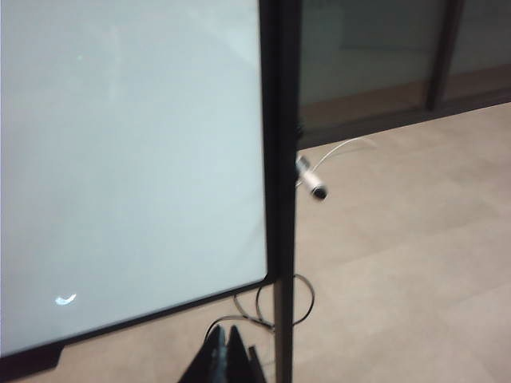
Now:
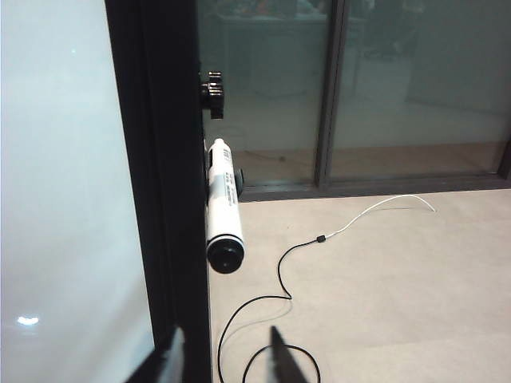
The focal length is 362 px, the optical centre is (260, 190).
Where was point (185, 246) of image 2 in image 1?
[287, 197]
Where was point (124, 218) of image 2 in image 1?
[256, 190]
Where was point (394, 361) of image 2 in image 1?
[364, 268]
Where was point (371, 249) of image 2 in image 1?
[333, 189]
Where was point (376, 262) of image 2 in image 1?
[338, 198]
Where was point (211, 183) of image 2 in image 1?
[295, 167]
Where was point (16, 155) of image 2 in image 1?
[216, 170]
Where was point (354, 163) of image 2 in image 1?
[308, 117]
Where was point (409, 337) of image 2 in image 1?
[373, 250]
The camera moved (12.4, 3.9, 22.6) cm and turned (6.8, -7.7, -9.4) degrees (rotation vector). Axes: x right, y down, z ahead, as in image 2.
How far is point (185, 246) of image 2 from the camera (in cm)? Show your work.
In image 1: (287, 197)
Lens distortion: small
With the camera's turn undone = (287, 197) rotated by (-6.8, 7.7, 9.4) degrees = (332, 249)
Parallax in x = 332 − 185 = 147 px
Pixels from centre = 332 − 260 = 72 px
Depth = (focal length × move right − pixels from centre × move ahead) ÷ parallax = (362 × 12.4 − 72 × 22.6) ÷ 147 = (4488.8 − 1627.2) ÷ 147 = 2861.6 ÷ 147 = 19.5 cm
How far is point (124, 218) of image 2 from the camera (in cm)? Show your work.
In image 1: (256, 190)
Lens distortion: small
With the camera's turn undone = (256, 190) rotated by (-6.8, 7.7, 9.4) degrees = (301, 237)
Parallax in x = 301 − 124 = 177 px
Pixels from centre = 301 − 260 = 41 px
Depth = (focal length × move right − pixels from centre × move ahead) ÷ parallax = (362 × 12.4 − 41 × 22.6) ÷ 177 = (4488.8 − 926.6) ÷ 177 = 3562.2 ÷ 177 = 20.1 cm
